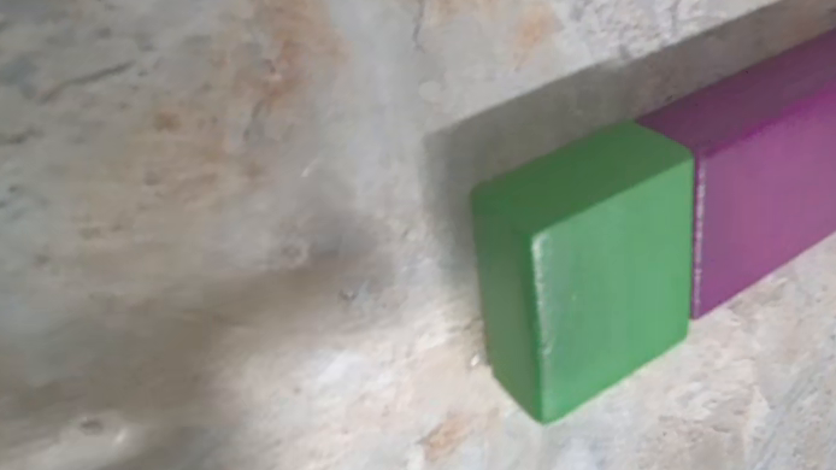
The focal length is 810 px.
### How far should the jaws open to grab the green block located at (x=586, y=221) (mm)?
30mm

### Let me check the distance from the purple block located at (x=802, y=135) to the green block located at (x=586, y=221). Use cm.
4.3cm

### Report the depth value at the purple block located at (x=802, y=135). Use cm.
12.4cm

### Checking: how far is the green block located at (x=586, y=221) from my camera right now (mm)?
103mm

